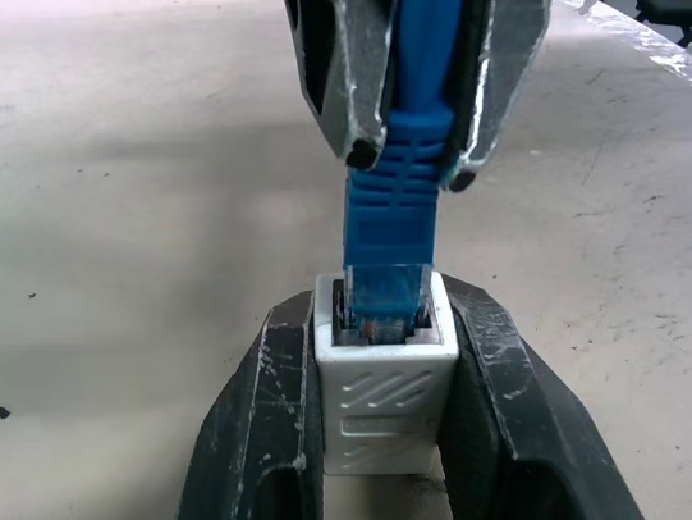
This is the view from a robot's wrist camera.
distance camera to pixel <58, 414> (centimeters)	10
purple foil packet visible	False
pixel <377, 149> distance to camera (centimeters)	6
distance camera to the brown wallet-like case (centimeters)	Not in frame
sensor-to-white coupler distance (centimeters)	8
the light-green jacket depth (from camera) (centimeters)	Can't see any light-green jacket
